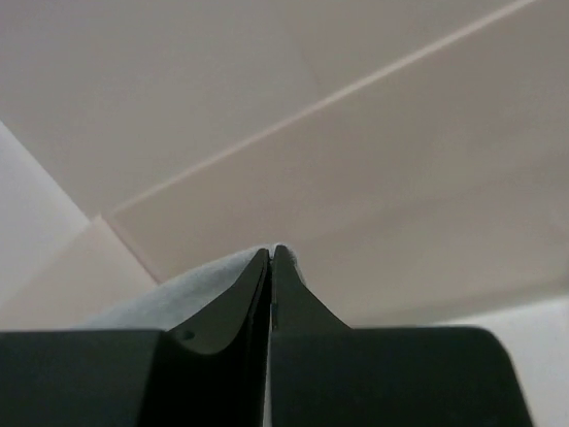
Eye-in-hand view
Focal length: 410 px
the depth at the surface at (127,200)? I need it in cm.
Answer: ~97.5 cm.
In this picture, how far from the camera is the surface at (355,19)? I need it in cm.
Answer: ~62.0 cm.
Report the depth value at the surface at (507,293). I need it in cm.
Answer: ~83.6 cm.
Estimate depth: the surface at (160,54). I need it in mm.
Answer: ~739 mm.
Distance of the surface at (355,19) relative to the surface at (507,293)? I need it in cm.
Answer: ~62.5 cm.
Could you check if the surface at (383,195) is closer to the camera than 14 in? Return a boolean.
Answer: False
